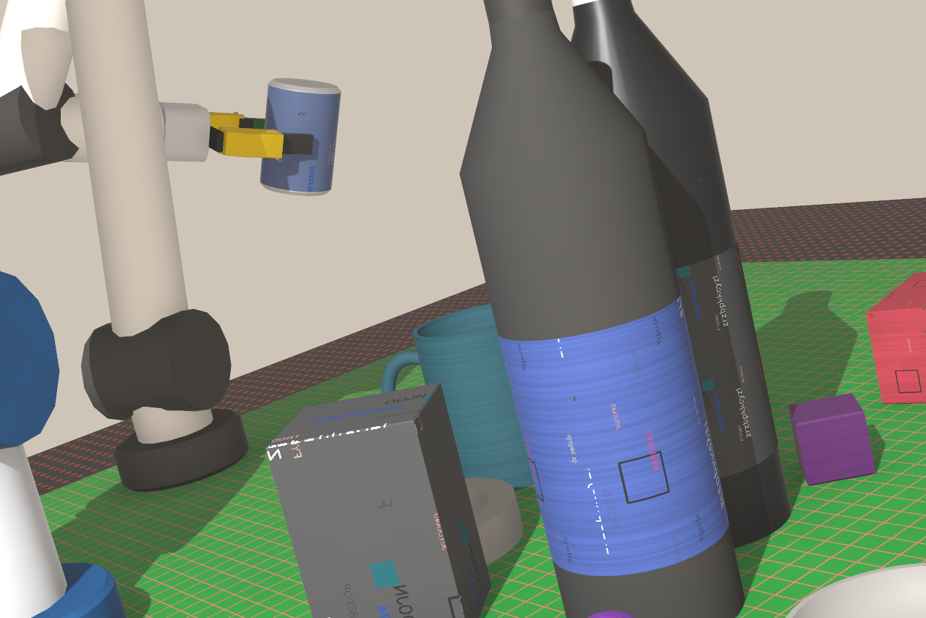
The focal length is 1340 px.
Query: how far away is the cube located at (831, 439) from the camera in this shot
Measure in cm. Number only.
Result: 76.3
Query: how far away is the can located at (302, 116) from the camera in this shot
Measure in cm. Number only.
Result: 133.4
Query: how far away is the spot at pixel (919, 313) from the camera in this shot
Measure in cm. Number only.
Result: 84.4
